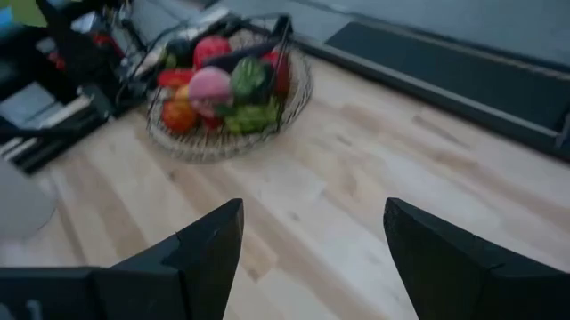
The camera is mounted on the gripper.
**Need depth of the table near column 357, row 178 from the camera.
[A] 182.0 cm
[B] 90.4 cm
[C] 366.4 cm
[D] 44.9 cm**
[D] 44.9 cm

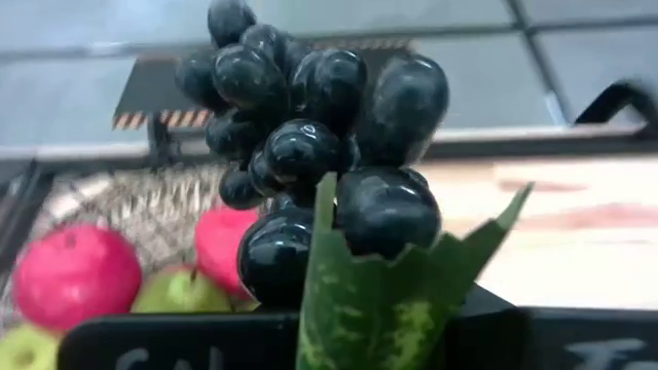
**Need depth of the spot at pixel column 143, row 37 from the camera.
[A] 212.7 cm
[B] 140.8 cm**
[A] 212.7 cm

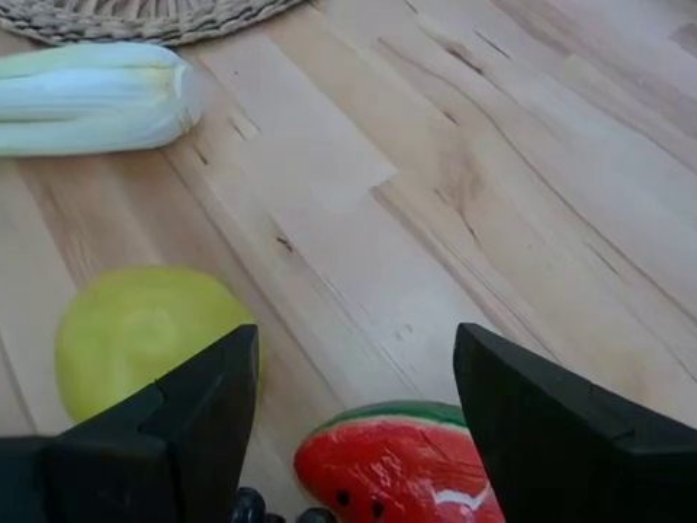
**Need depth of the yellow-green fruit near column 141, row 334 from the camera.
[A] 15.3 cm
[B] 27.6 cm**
[A] 15.3 cm

